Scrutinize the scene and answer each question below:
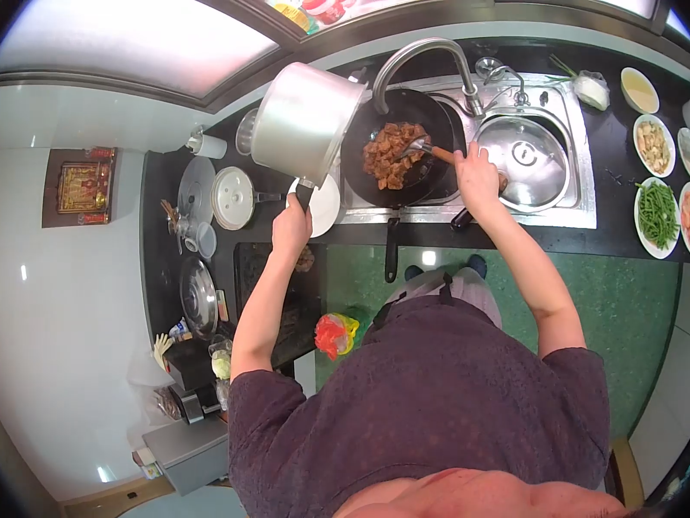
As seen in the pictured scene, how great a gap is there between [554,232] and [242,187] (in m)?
1.149

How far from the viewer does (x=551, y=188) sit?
0.587 meters

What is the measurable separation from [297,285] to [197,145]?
1210mm

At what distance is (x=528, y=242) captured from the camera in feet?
1.134

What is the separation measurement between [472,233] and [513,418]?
0.531m

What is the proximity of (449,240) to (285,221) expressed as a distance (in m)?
0.426

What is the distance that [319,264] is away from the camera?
1.874 meters

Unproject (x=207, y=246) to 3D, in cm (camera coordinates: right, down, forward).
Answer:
(-73.9, -6.7, 129.4)

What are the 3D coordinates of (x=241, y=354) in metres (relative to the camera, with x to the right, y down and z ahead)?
(-0.179, 0.163, 0.412)

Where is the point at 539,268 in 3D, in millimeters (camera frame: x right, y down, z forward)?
(295, 15, 324)

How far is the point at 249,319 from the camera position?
44.2 cm

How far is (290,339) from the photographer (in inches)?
62.68

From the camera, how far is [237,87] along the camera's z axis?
789 mm

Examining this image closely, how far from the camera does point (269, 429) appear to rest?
0.787 feet

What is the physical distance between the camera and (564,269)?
44.13 inches

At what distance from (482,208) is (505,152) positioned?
43.4 centimetres

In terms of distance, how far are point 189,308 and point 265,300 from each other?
1.343m

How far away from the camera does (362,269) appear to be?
178.5 centimetres
